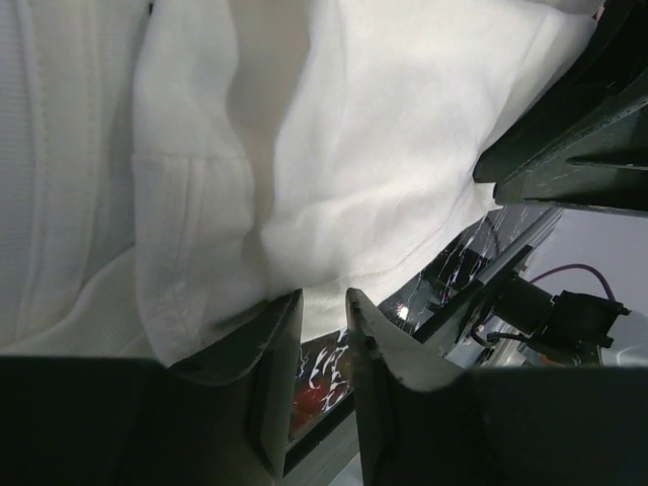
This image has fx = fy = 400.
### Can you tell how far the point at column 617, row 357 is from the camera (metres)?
Approx. 0.426 metres

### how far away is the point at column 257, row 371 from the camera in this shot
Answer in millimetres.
Approx. 74 millimetres

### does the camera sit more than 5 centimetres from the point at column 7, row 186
Yes

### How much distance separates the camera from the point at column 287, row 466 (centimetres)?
Approx. 27.8 centimetres

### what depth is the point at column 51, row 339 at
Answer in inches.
Approx. 3.5 inches

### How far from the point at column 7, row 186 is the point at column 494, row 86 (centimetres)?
Approx. 17.9 centimetres

